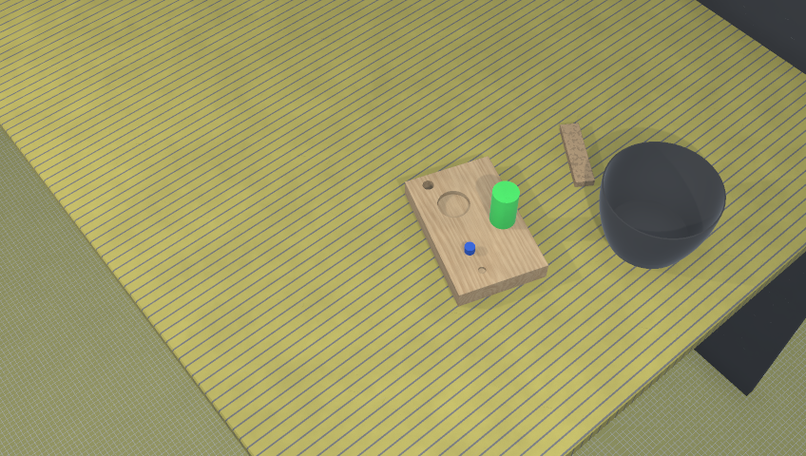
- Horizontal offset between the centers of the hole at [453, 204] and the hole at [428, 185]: 4.5 cm
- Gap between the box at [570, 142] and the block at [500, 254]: 9.7 cm
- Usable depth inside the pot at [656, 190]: 9.6 cm
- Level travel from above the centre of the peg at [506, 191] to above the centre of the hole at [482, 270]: 8.3 cm
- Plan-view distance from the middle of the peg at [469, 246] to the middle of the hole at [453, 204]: 7.5 cm
